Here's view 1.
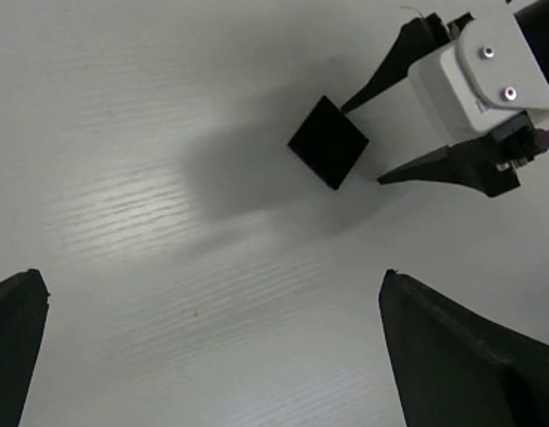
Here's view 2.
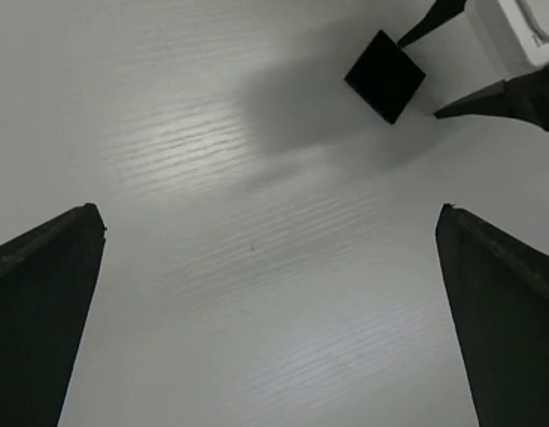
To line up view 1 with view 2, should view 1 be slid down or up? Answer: Up
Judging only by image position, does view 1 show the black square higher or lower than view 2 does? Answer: Lower
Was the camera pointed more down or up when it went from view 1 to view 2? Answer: Down
